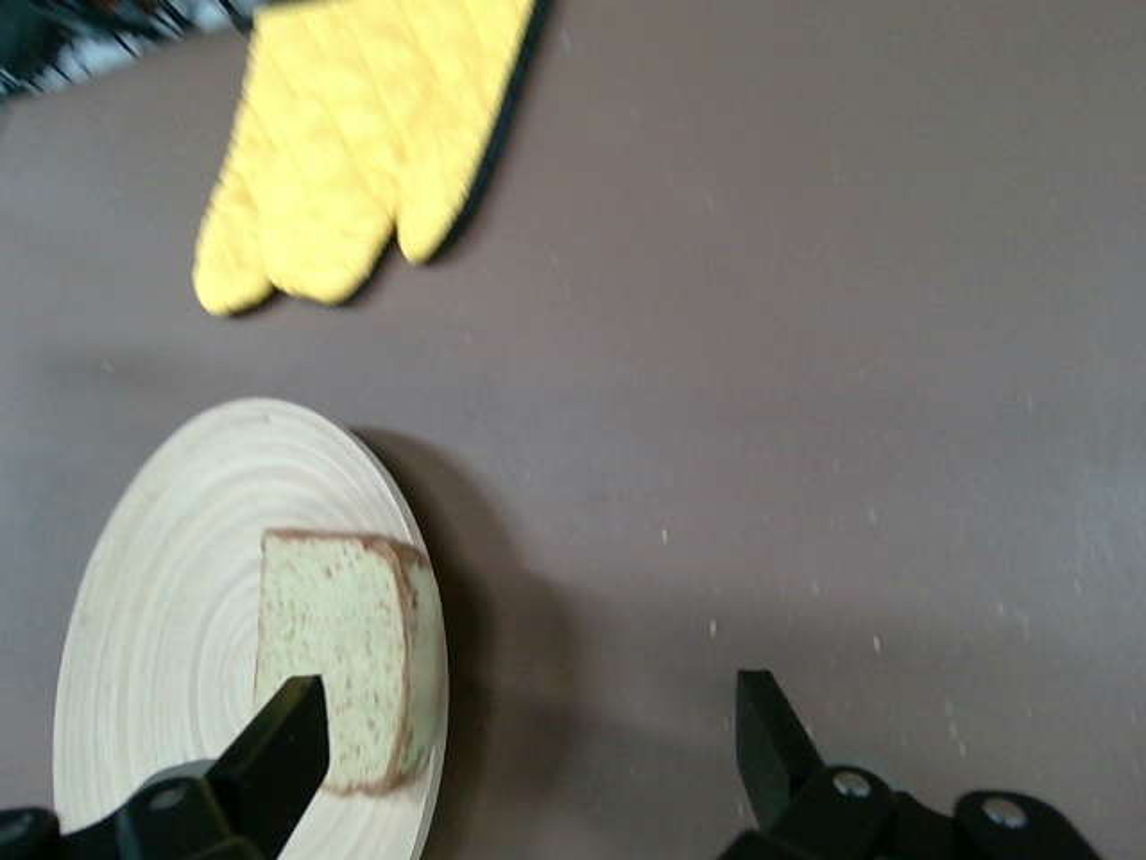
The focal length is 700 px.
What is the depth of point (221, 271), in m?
0.474
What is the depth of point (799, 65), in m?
0.309
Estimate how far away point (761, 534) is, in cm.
27.5
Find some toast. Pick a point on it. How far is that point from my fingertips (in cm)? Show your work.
Where the fingertips would meet: at (531, 685), depth ~ 16.4 cm
Toast: at (341, 654), depth ~ 30.1 cm
Forward = object depth - fingertip depth = 30.1 - 16.4 = 13.7 cm
Right of the fingertips ~ -9.2 cm
Down from the fingertips ~ 3.7 cm
Straight-line distance = sqrt(forward**2 + right**2 + down**2) = sqrt(13.7**2 + (-9.2)**2 + 3.7**2) = 16.9 cm
